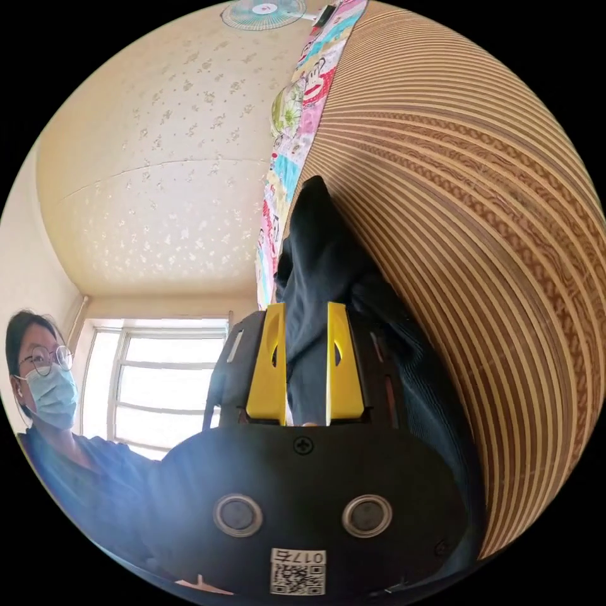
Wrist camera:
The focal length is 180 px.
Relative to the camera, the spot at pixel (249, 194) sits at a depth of 1.16 meters.
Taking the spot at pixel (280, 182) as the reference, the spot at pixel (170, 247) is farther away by 0.62 meters.
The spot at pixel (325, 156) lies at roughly 0.29 meters from the camera.
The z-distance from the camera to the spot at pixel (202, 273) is 1.69 meters.
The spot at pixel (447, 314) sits 0.11 meters from the camera.
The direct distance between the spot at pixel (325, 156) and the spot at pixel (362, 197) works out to 0.19 meters.
